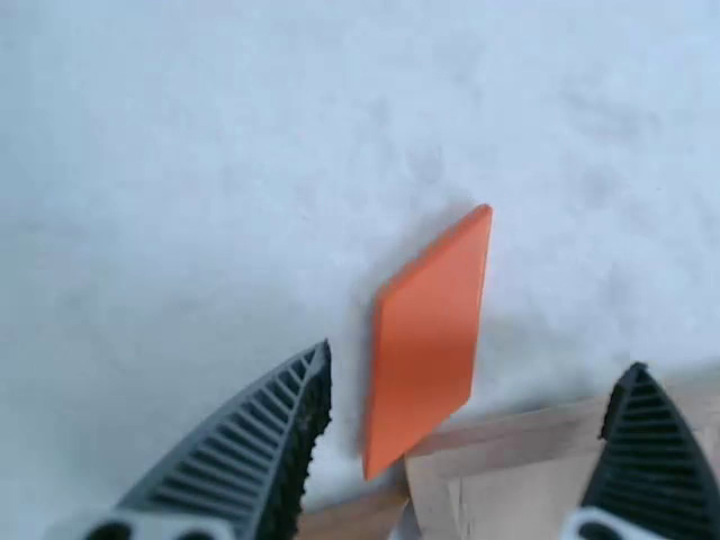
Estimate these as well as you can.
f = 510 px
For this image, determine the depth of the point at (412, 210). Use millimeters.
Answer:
About 128 millimeters.
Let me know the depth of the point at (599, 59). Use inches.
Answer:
About 4.9 inches.
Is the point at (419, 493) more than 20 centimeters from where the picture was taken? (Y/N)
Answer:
N.
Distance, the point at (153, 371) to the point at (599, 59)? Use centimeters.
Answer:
About 13.7 centimeters.
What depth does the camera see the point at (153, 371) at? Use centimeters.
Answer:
About 13.3 centimeters.
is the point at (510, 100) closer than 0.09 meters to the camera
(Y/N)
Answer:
N.
